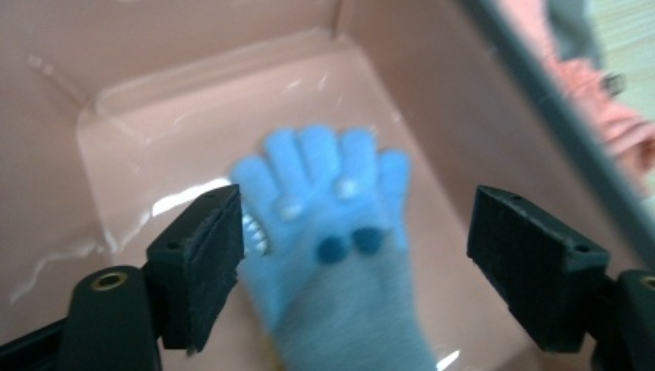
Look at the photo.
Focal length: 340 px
[request] Compute the depth of the bin floor seen at (139, 139) in camera coordinates. Measure in meters. Format: JSON
[reply] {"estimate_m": 0.188}
